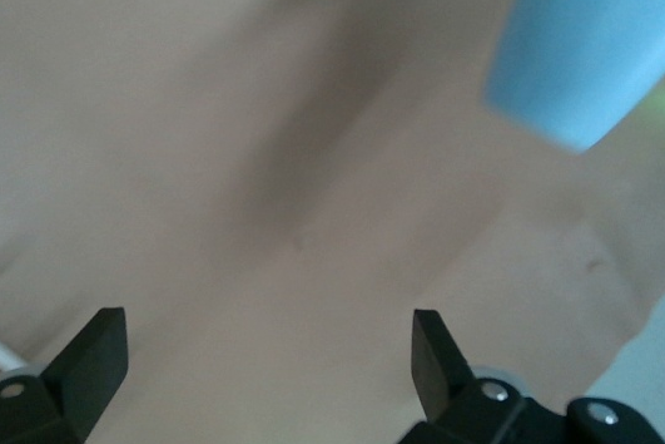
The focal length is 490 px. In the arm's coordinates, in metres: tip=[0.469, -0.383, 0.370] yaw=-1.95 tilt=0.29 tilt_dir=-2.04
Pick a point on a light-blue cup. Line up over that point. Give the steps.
Light-blue cup: at (603, 18)
Going straight down, the gripper lands at: (191, 176)
Error right in the image ≈ 0.226 m
Error up in the image ≈ 0.125 m
Image right, in the arm's axes = (cos(yaw), sin(yaw)) = (cos(-1.95), sin(-1.95)) = (-0.370, -0.929)
Image up, in the arm's axes = (-sin(yaw), cos(yaw)) = (0.929, -0.370)
Move = error right × image right + error up × image up = 0.226 × (-0.370, -0.929) + 0.125 × (0.929, -0.370) = (0.033, -0.256) m
Target = tip + move = (0.469, -0.383) + (0.033, -0.256) = (0.502, -0.639) m
Length of the move = √(0.033² + (-0.256)²) = 0.258 m
Lined up before moving (within 0.02 m)? 0.258 ≥ 0.02, so no
